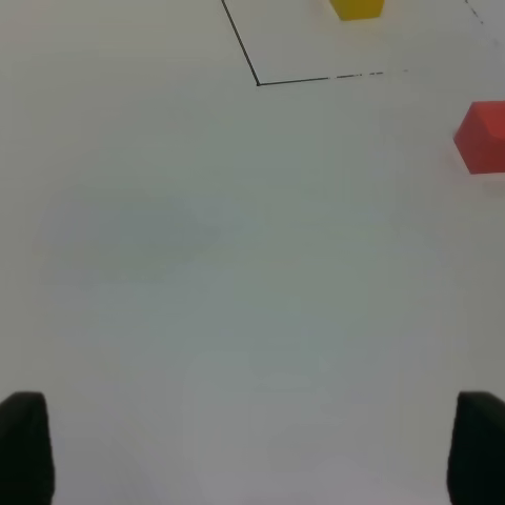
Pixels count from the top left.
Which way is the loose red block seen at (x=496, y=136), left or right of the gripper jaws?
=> Going by the photo, right.
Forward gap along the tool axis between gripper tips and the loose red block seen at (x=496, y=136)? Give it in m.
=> About 0.344 metres along the axis.
